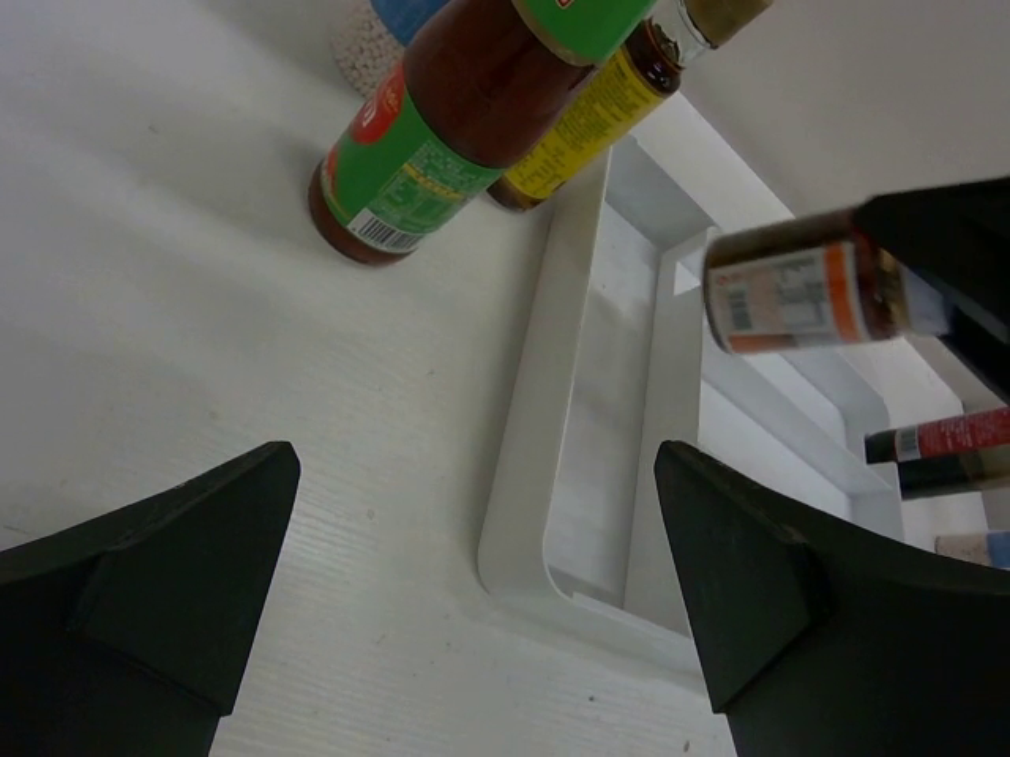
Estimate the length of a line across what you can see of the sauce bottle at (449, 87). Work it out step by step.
Actual size ≈ 5.1 cm
Edge pixels: (405, 50), (526, 152)
Size in the image = √((526 - 405)² + (152 - 50)²) = 158 px
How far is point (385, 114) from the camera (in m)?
0.208
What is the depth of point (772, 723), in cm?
8.9
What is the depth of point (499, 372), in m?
0.299
